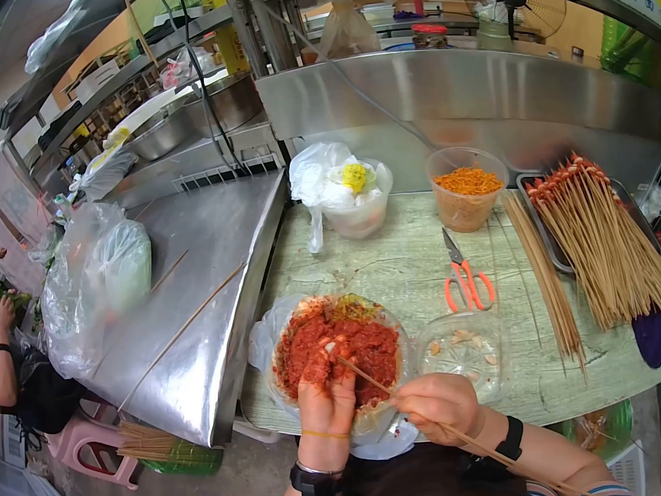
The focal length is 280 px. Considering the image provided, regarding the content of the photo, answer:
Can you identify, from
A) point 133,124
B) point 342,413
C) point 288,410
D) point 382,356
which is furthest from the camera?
point 133,124

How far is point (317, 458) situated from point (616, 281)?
0.57 metres

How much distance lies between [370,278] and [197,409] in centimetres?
39.2

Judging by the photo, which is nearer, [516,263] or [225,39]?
[516,263]

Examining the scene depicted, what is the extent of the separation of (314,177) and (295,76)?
0.674ft

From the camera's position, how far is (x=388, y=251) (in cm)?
57.6

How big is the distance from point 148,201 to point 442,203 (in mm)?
867

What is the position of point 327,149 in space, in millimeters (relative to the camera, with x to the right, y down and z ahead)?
(-9, -204, 561)

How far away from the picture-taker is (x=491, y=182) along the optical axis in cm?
49.1

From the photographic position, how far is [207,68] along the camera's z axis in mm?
1961

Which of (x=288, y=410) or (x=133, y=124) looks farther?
(x=133, y=124)

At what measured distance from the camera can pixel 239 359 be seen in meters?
0.44

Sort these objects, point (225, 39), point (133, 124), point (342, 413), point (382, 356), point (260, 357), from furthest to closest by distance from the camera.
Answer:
point (133, 124)
point (225, 39)
point (260, 357)
point (382, 356)
point (342, 413)

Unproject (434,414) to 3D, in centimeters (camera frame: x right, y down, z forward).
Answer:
(8.7, 14.3, 20.1)

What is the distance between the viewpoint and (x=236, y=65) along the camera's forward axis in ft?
2.47

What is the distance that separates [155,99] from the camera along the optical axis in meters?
1.10

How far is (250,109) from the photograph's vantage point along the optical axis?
1.987ft

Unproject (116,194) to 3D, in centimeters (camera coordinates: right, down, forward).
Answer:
(-81.4, -21.0, 83.2)

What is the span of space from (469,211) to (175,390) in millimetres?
608

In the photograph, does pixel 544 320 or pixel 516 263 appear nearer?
pixel 544 320

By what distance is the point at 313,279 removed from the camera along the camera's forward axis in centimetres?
57.8

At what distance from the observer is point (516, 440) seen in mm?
217

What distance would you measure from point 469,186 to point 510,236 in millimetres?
147
